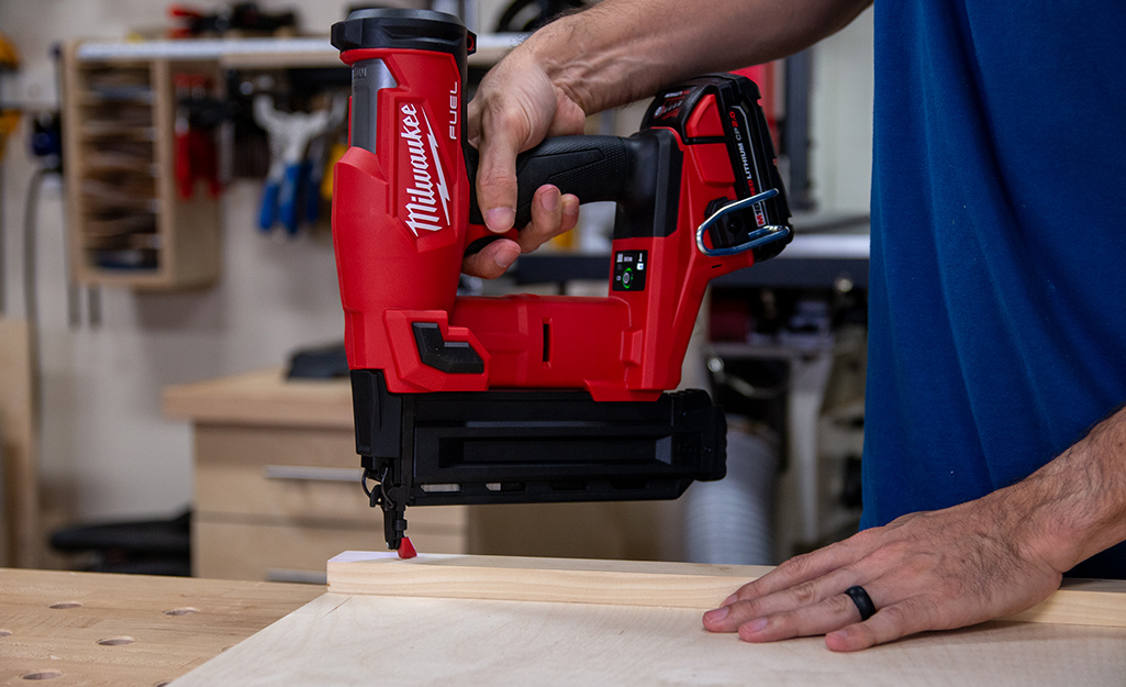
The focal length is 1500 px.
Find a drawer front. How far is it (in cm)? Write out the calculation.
Position in the image: (288, 550)
Edges: (191, 552), (464, 543)
Size in the image = sqrt((464 - 191)^2 + (552 - 543)^2) = 273 px
True size ≈ 29.0 cm
Distance = focal length * true size / size in the image = 1500 * 29.0 / 273 = 159.3 cm
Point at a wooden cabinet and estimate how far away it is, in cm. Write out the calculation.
Position in the image: (283, 481)
Edges: (165, 407), (464, 551)
Size in the image = sqrt((464 - 165)^2 + (551 - 407)^2) = 332 px
True size ≈ 35.3 cm
Distance = focal length * true size / size in the image = 1500 * 35.3 / 332 = 159.5 cm
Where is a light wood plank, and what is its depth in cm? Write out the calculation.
Position in the image: (538, 578)
Edges: (329, 575), (765, 571)
Size in the image = sqrt((765 - 329)^2 + (575 - 571)^2) = 436 px
True size ≈ 24.4 cm
Distance = focal length * true size / size in the image = 1500 * 24.4 / 436 = 83.9 cm
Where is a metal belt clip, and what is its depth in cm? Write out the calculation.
Position in the image: (755, 234)
Edges: (695, 242), (787, 226)
Size in the image = sqrt((787 - 695)^2 + (242 - 226)^2) = 93 px
True size ≈ 5.7 cm
Distance = focal length * true size / size in the image = 1500 * 5.7 / 93 = 91.9 cm
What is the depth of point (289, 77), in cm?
200.1
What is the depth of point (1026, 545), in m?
0.78
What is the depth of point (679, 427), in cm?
89.6
